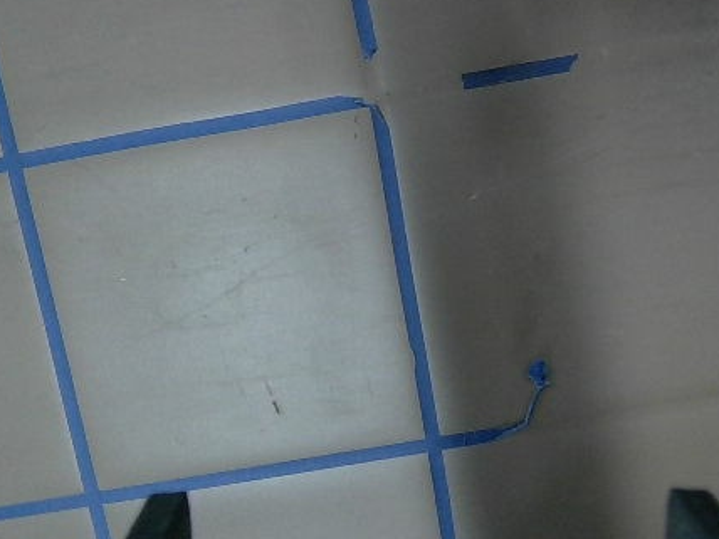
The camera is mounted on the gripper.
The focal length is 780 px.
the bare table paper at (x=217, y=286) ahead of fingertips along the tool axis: 14in.
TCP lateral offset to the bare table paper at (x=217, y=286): Left: 5in.
